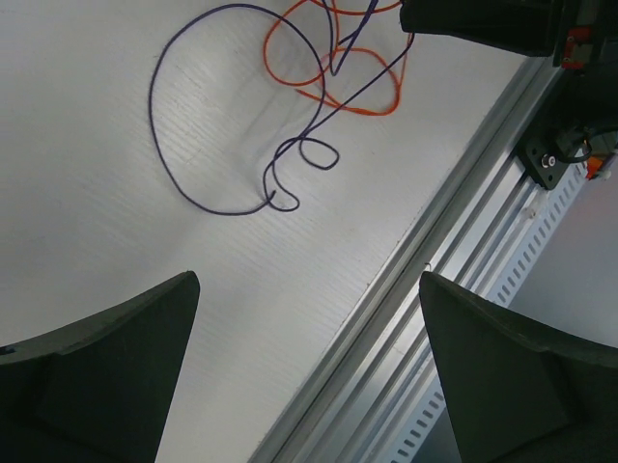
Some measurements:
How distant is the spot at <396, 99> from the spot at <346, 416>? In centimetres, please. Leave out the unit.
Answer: 27.0
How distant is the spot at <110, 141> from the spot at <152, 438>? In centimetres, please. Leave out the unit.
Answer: 17.2
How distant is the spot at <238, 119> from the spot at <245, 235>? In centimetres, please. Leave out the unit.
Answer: 7.8
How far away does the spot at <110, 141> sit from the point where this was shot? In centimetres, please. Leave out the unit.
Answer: 21.7
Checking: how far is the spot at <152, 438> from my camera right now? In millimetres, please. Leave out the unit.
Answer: 109
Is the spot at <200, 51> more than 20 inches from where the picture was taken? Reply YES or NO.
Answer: NO
